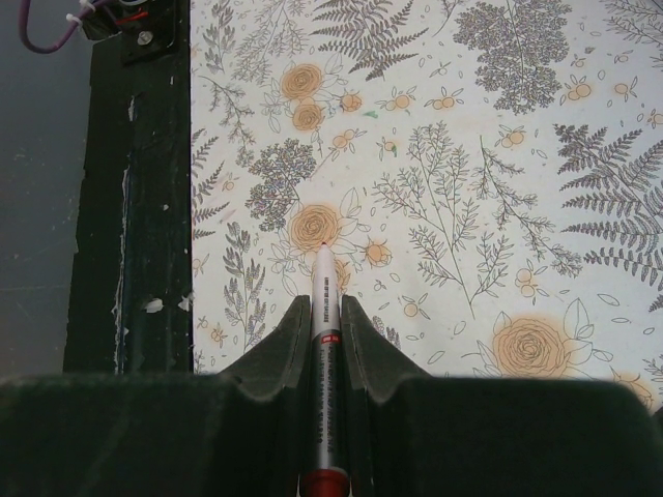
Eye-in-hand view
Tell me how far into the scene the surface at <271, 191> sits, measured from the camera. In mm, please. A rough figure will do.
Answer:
Approx. 339 millimetres.
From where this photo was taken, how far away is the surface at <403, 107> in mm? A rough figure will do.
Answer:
Approx. 332 millimetres.
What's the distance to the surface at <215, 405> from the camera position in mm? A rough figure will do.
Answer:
Approx. 33 millimetres.
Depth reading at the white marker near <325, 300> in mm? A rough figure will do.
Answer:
Approx. 135 millimetres.
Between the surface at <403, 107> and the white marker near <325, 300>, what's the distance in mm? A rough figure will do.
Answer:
Approx. 247 millimetres.
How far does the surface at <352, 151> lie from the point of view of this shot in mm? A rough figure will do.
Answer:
Approx. 331 millimetres.
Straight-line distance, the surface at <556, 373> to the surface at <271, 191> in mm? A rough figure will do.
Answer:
Approx. 243 millimetres.
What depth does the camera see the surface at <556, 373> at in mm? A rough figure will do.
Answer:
Approx. 243 millimetres.
